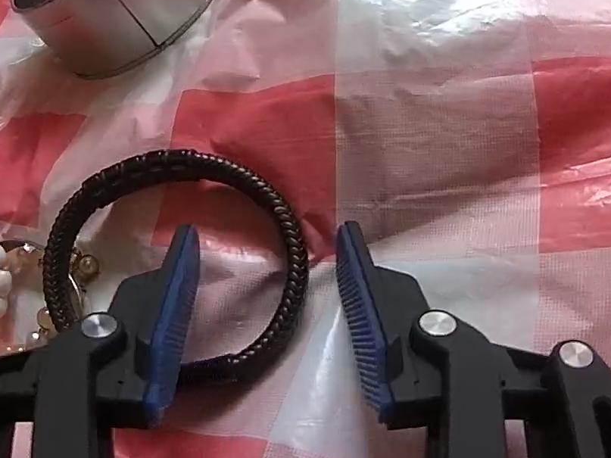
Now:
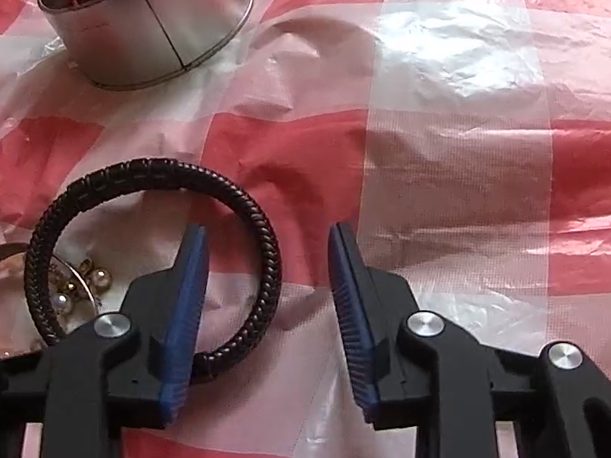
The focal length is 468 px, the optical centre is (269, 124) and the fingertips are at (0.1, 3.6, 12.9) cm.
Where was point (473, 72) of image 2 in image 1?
[444, 17]
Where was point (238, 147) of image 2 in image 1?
[207, 123]
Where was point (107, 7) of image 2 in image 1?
out of view
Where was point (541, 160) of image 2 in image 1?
[524, 109]
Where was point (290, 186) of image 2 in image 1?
[261, 161]
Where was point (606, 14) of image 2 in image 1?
out of view
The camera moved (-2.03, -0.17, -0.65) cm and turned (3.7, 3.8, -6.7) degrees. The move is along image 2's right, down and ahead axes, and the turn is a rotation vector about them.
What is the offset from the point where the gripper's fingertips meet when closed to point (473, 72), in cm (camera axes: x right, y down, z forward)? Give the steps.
Match in image 1: (444, 17)
Lens distortion: large, but it mostly cancels out here
Corrected for the turn = (444, 17) rotated by (-3.7, -3.8, 6.7) degrees = (417, 69)
Shift in x = 417 − 473 = -56 px
Pixels from centre = 417 − 269 = 148 px
Depth = (focal length × move right − pixels from centre × move ahead) ÷ shift = (468 × (-2.03) − 148 × (-0.65)) ÷ (-56) = (-950.04 − (-96.2)) ÷ (-56) = -853.84 ÷ (-56) = 15.2 cm
Right of the camera ≈ 7.1 cm
Down from the camera ≈ -1.8 cm
From the fingertips = (right, down, depth) − fingertips = (7.1, -1.8, 15.2) − (0.1, 3.6, 12.9) = (7.0, -5.4, 2.3) cm
If I closed now, would that point be between the fingertips? no
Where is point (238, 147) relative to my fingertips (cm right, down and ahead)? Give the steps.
Match in image 1: (207, 123)
Lens distortion: small
Corrected for the turn = (207, 123) rotated by (-3.7, -3.8, 6.7) degrees = (174, 144)
Shift in x = 174 − 238 = -64 px
Pixels from centre = 174 − 269 = -95 px
Depth = (focal length × move right − pixels from centre × move ahead) ÷ shift = (468 × (-2.03) − (-95) × (-0.65)) ÷ (-64) = (-950.04 − 61.75) ÷ (-64) = -1011.79 ÷ (-64) = 15.8 cm
Right of the camera = (x − centre x) × depth ÷ focal length = (238 − 269) × 15.8 ÷ 468 = -1.0 cm
Down from the camera = (y − centre y) × depth ÷ focal length = (147 − 124) × 15.8 ÷ 468 = 0.8 cm
From the fingertips = (right, down, depth) − fingertips = (-1.0, 0.8, 15.8) − (0.1, 3.6, 12.9) = (-1.1, -2.8, 2.9) cm
If I closed now, would that point be between the fingertips? no
